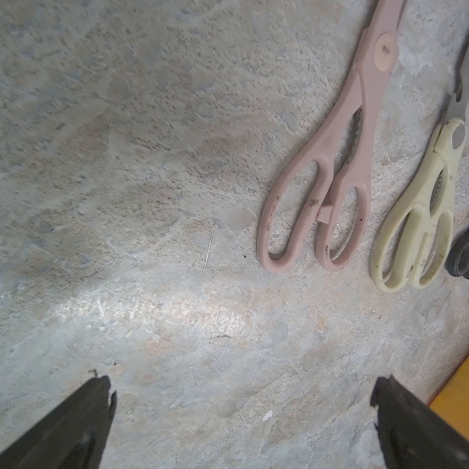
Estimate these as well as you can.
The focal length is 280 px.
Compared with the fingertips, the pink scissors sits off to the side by 2.4 in right.
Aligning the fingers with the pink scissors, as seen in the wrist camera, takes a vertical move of 3.1 in up.
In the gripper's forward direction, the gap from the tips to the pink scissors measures 4.0 in.
